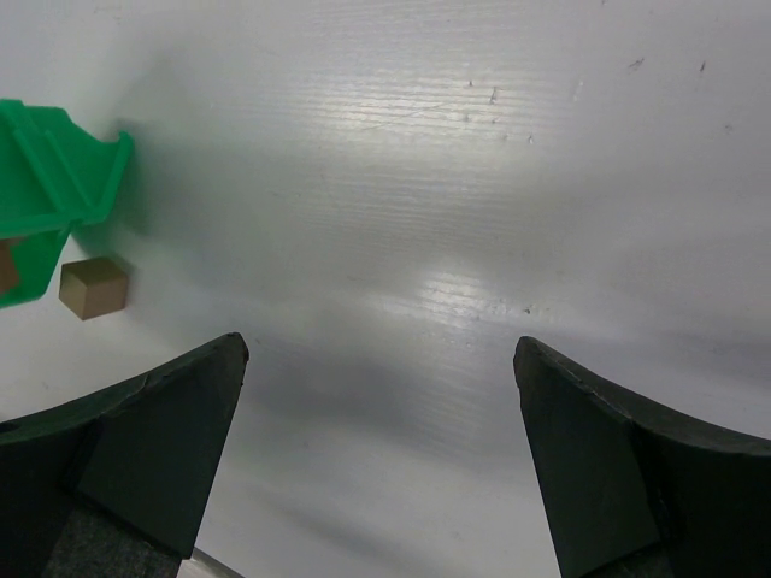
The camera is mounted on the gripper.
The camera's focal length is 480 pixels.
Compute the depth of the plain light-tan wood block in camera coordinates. 31.4 cm
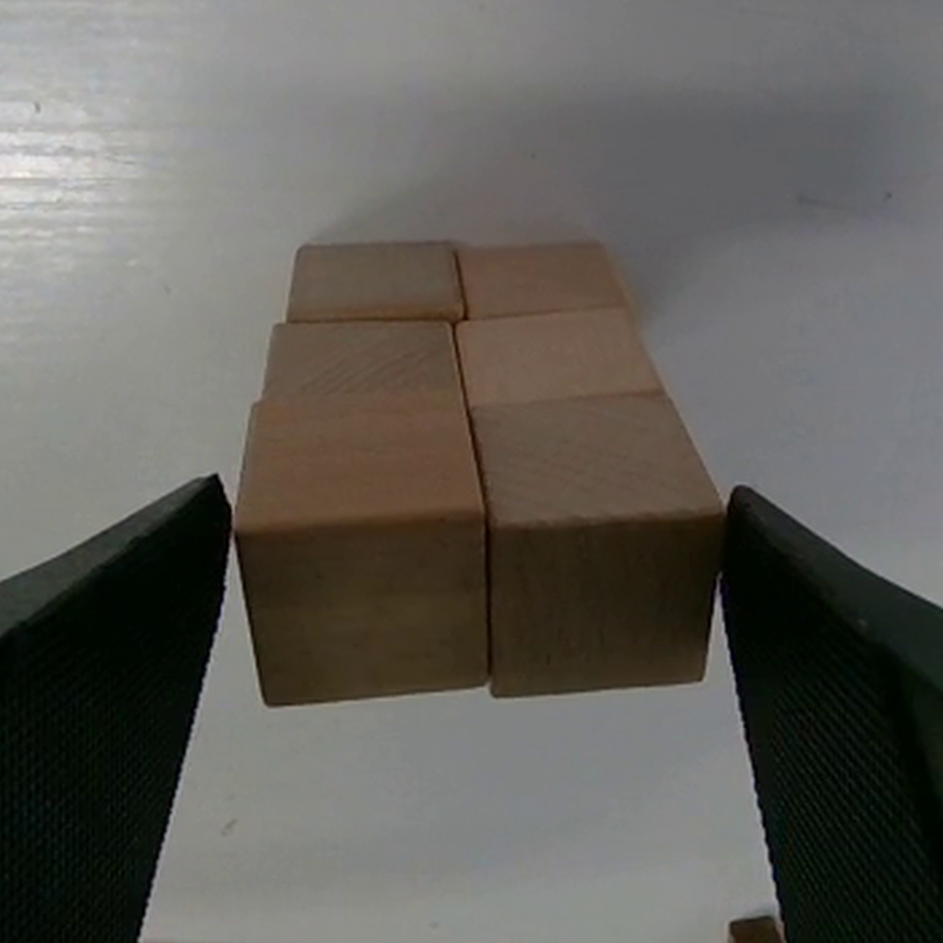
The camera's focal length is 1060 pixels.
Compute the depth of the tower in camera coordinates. 16.2 cm
